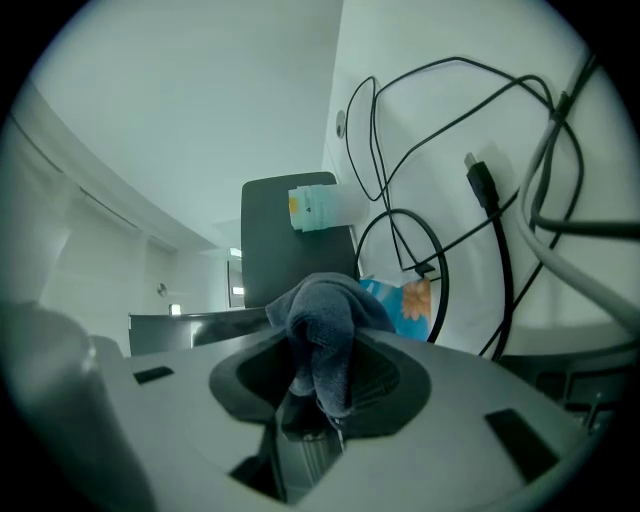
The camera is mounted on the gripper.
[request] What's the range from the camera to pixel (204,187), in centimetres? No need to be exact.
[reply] 123 centimetres
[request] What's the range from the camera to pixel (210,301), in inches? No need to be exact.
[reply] 93 inches
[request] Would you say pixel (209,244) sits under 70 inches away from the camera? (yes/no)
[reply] no
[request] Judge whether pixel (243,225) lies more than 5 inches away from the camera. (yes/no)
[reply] yes
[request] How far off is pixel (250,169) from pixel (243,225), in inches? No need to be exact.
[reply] 47 inches
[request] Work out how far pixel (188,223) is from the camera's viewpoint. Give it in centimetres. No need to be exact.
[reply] 171 centimetres
